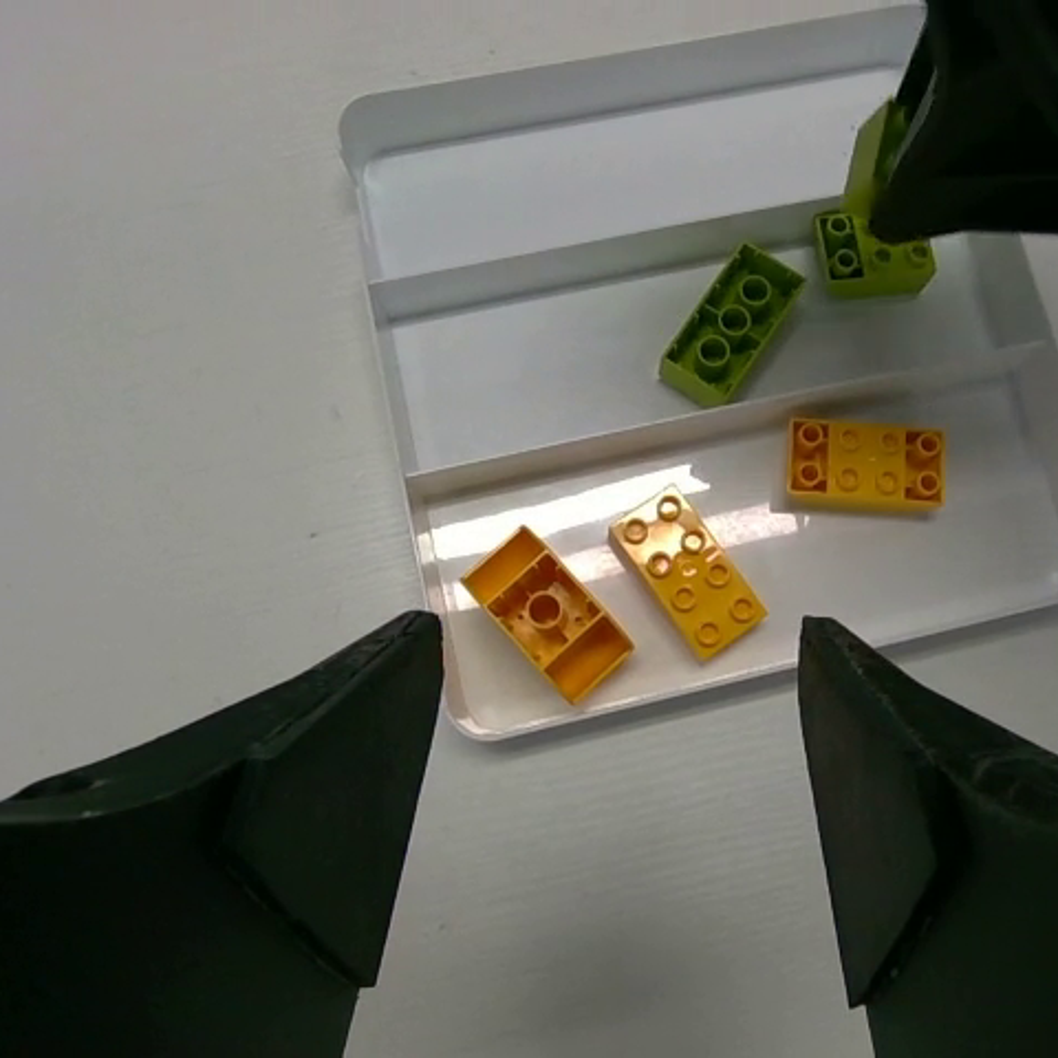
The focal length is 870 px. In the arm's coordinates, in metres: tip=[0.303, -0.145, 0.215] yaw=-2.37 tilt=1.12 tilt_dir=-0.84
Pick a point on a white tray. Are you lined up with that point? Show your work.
White tray: pixel (554, 210)
Where the gripper would land if lowered straight down: (594, 697)
Offset right in the picture ≈ -0.022 m
Offset up in the picture ≈ 0.210 m
Picture right, in the arm's axes = (cos(yaw), sin(yaw)) = (cos(-2.37), sin(-2.37)) = (-0.717, -0.697)
Picture up, in the arm's axes = (-sin(yaw), cos(yaw)) = (0.697, -0.717)
Move = offset right · picture right + offset up · picture up = -0.022 · (-0.717, -0.697) + 0.210 · (0.697, -0.717) = (0.162, -0.135) m
Goal = tip + move = (0.303, -0.145) + (0.162, -0.135) = (0.465, -0.280) m
Distance to move = √(0.162² + (-0.135)²) = 0.211 m
Lined up (within 0.02 m)? 0.211 ≥ 0.02, so no
